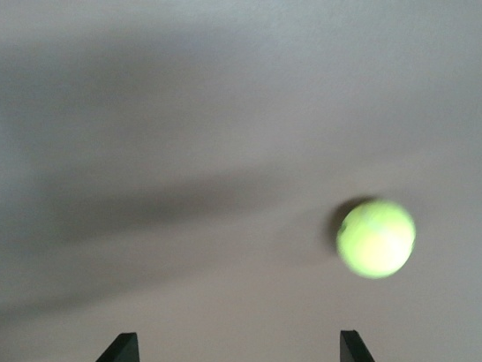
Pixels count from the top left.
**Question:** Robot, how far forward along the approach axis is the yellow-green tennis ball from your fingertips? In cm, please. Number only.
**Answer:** 13.2

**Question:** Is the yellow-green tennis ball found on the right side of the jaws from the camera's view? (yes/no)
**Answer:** yes

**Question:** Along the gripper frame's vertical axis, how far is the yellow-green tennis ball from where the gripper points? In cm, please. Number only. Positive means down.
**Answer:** -2.7

